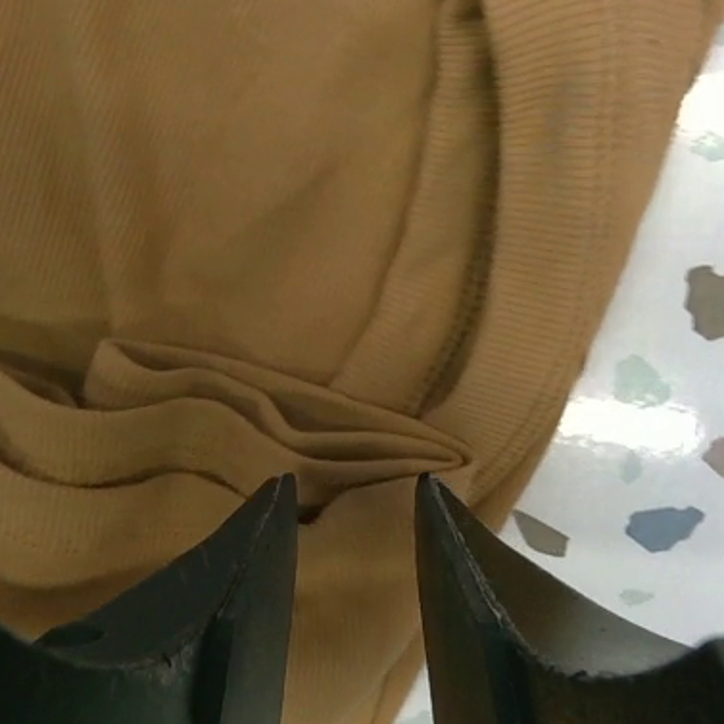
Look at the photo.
**how far forward along the tool axis is the tan cloth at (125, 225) relative to the finger tips
Round it. Say it as you would aloud.**
five centimetres

**I need to line up with the tan cloth. How far sideways? Round it. Say it as you would aloud.**
left: five centimetres

